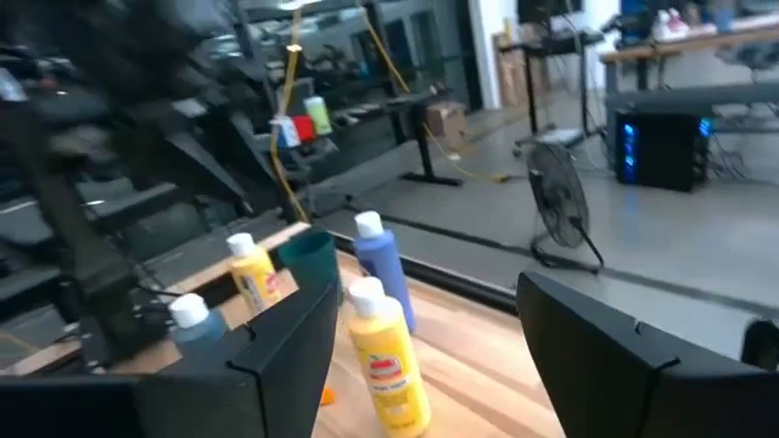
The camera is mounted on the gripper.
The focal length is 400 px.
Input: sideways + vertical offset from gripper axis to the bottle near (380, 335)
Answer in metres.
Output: left by 0.025m / down by 0.145m
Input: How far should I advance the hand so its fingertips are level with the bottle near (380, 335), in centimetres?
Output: 17.1cm
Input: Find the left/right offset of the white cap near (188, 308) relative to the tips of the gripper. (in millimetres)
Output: left by 211mm
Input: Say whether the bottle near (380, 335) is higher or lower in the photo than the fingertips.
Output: lower
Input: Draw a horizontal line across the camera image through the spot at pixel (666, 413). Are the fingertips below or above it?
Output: above
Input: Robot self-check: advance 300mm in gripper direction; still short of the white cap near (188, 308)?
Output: no
